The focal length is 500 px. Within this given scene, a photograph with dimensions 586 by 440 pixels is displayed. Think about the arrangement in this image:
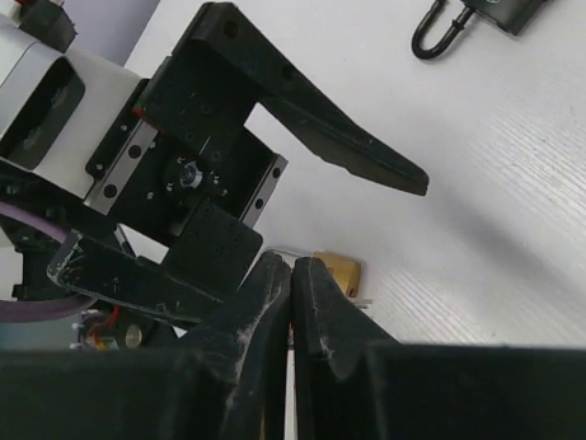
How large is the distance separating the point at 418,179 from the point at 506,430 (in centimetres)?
20.2

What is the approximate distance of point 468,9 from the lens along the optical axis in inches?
14.90

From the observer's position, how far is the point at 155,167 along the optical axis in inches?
8.96

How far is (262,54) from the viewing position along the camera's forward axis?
21.7cm

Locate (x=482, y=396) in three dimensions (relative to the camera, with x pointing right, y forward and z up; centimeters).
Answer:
(1.2, 3.1, -1.1)

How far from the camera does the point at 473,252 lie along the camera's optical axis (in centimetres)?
36.6

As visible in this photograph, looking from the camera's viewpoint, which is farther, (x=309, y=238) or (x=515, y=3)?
(x=309, y=238)

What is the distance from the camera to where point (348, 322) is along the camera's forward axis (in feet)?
0.290

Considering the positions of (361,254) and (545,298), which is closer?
(545,298)

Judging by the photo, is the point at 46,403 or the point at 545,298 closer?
the point at 46,403

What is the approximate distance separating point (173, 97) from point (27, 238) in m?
0.190

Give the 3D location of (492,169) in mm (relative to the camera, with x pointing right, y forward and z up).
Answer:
(148, 365, 37)

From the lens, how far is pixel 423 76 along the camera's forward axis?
41.3 cm

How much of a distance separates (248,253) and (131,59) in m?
0.571

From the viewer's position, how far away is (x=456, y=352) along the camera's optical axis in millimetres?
33

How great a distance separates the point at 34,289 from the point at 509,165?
0.400 m

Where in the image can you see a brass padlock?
(341, 271)

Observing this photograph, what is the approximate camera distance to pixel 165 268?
0.725 ft
